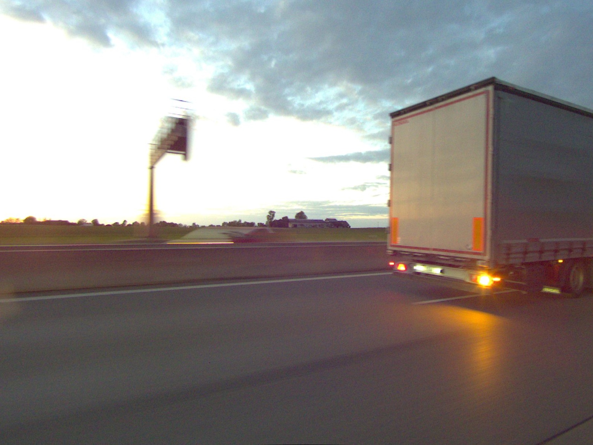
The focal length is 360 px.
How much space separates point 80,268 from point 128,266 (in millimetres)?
950

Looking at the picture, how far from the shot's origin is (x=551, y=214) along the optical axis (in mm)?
7235

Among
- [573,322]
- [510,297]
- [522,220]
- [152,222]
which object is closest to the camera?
[573,322]

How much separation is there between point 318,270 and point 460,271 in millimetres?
5082

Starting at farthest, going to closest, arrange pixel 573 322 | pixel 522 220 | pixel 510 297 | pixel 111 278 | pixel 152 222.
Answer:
pixel 152 222 > pixel 111 278 > pixel 510 297 > pixel 522 220 > pixel 573 322

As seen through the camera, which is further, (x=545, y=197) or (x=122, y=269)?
(x=122, y=269)

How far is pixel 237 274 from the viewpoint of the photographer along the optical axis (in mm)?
9726

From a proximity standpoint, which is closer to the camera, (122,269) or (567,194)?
(567,194)

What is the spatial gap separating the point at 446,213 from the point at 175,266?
253 inches

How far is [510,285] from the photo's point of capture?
275 inches

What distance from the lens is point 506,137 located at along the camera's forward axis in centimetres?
637

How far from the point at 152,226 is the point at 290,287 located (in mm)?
22997

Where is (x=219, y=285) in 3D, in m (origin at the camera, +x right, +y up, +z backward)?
(-1.81, -1.43, -8.63)

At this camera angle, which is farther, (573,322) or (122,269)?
(122,269)

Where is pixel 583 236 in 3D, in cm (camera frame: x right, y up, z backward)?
(625, -30, -779)

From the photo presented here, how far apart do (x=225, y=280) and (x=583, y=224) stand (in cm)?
840

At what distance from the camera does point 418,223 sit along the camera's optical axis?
571cm

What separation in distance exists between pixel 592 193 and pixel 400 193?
529cm

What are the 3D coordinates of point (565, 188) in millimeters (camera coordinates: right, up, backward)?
(5575, 673, -7423)

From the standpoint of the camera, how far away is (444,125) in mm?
5431

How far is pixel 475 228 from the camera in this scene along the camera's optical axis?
19.7 feet

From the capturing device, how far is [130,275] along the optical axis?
8490mm

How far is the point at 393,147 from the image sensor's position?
6059 mm
